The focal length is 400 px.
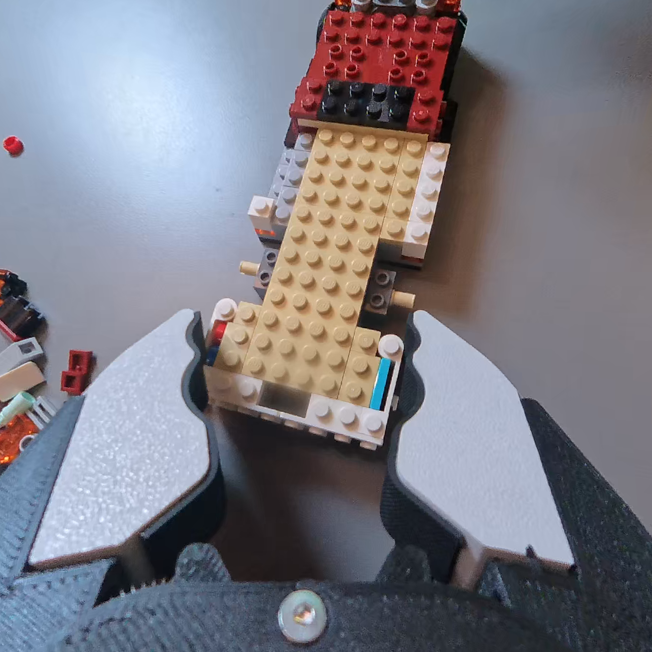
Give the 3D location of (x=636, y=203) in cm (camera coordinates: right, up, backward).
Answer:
(11.2, 4.4, -15.4)

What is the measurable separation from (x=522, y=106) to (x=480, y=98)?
0.056 feet

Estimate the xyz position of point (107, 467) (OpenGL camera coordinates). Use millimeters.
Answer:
(-40, -26, -70)

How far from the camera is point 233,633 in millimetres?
46

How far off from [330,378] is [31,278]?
5.58 inches

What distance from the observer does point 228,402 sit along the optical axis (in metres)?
0.12

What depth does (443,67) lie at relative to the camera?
149mm

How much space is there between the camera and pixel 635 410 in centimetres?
13.3

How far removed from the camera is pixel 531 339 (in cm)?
14.3

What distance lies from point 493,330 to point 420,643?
11.5cm

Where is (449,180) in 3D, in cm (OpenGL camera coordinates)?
(4.8, 5.7, -16.5)

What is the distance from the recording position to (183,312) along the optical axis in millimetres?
119

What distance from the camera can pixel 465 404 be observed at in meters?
0.09

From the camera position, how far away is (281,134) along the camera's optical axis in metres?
0.18

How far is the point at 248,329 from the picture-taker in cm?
13.3

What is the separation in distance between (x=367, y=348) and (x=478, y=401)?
0.140ft
